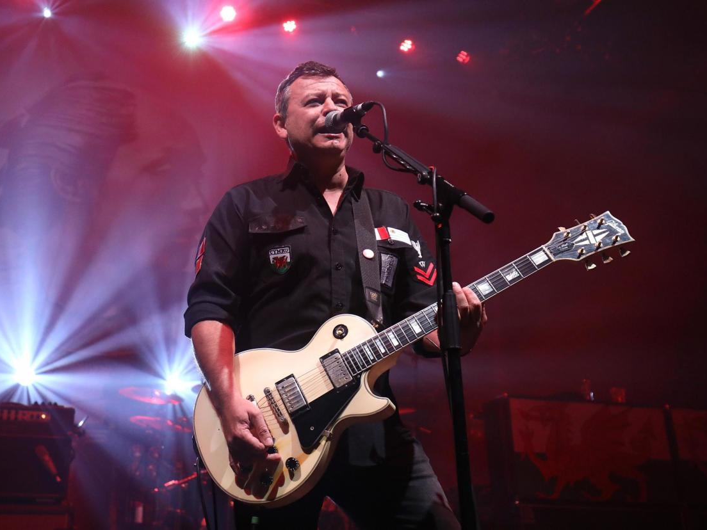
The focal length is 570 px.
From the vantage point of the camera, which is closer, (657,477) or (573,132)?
(657,477)

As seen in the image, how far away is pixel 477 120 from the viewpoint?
7.72 meters

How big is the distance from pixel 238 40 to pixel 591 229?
6.15m

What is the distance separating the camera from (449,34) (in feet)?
24.2

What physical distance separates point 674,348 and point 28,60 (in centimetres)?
869

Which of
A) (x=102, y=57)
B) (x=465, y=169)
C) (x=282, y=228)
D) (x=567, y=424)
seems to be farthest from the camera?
(x=465, y=169)

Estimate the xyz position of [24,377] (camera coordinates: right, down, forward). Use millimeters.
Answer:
(-4328, 1487, 7399)

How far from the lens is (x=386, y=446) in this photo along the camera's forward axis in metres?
2.16

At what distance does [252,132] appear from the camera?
24.8 feet

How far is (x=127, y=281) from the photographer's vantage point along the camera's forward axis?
787 centimetres

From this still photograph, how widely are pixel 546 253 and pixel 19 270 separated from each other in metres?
6.62

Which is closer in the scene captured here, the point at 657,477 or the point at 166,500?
the point at 657,477

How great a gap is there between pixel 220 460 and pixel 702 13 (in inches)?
261

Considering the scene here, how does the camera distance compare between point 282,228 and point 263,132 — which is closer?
point 282,228

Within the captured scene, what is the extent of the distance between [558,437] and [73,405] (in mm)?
6387

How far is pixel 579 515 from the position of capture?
514 cm

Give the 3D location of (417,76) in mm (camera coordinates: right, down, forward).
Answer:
(876, -2570, 7759)

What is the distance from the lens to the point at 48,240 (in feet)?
22.7

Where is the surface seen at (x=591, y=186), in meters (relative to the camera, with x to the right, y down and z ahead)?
(3.06, -1.01, 7.37)

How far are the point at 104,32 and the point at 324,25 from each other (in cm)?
272

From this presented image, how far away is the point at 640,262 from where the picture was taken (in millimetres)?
7606

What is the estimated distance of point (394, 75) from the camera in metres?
7.79

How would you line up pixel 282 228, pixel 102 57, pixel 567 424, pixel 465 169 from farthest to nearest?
pixel 465 169 > pixel 102 57 > pixel 567 424 > pixel 282 228
